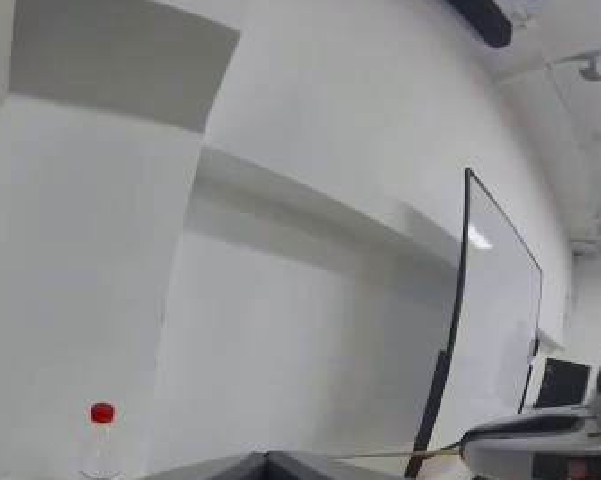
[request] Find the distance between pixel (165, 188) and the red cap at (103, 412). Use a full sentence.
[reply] The red cap at (103, 412) lies at a distance from pixel (165, 188) of about 371 mm.
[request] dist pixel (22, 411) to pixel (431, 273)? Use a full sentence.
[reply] The distance of pixel (22, 411) from pixel (431, 273) is about 1361 mm.
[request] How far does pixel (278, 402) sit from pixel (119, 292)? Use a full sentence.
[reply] The distance from pixel (119, 292) to pixel (278, 402) is 550 mm.
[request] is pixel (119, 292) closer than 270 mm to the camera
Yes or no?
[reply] No
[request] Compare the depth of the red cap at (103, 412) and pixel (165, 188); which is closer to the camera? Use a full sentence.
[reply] Comparing the red cap at (103, 412) and pixel (165, 188), the smaller distance from the camera belongs to the red cap at (103, 412).
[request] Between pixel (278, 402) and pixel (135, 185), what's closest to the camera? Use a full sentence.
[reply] Looking at pixel (278, 402) and pixel (135, 185), the camera sits closer to pixel (135, 185).
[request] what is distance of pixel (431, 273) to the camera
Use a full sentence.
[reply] Pixel (431, 273) has a depth from the camera of 1138 mm.
